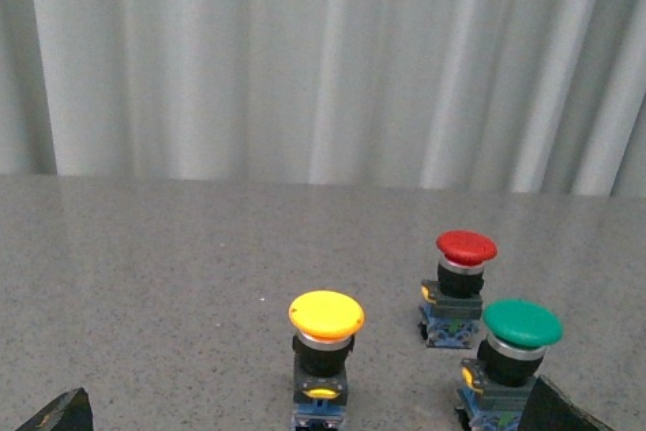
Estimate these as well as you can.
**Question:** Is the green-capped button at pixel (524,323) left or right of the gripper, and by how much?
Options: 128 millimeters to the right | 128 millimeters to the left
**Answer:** 128 millimeters to the right

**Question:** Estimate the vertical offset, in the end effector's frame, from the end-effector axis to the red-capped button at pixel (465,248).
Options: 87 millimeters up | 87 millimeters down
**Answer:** 87 millimeters down

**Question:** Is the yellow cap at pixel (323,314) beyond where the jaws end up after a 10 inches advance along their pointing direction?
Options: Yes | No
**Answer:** No

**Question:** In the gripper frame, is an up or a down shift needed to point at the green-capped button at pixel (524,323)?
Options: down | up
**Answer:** down

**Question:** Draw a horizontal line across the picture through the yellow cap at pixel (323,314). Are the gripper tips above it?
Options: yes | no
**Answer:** no

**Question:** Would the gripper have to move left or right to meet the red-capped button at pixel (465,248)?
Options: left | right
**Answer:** right

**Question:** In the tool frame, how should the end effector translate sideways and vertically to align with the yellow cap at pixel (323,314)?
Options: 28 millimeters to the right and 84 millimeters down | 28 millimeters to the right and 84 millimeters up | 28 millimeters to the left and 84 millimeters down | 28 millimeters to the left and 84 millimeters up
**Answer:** 28 millimeters to the right and 84 millimeters down

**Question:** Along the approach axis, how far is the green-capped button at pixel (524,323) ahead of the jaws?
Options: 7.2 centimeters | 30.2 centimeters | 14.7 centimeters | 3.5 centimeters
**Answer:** 14.7 centimeters

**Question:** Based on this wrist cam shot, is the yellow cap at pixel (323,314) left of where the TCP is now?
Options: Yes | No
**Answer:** No

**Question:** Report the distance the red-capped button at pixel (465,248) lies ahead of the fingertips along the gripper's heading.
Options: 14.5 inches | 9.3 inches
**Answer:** 9.3 inches

